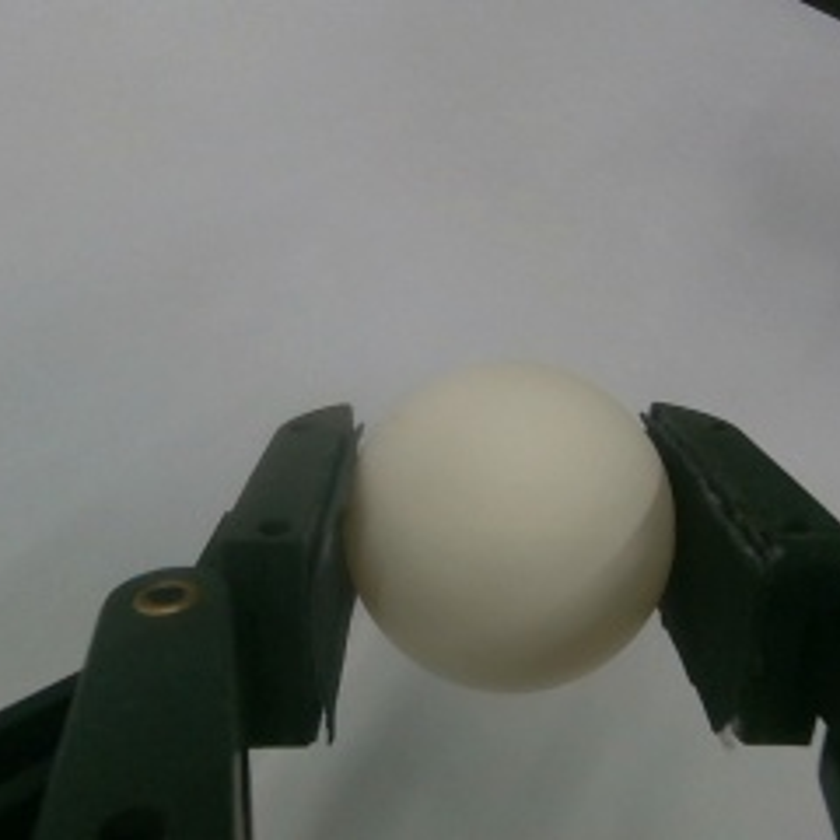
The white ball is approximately 3.3 cm in width.
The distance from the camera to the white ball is 7.0 cm.
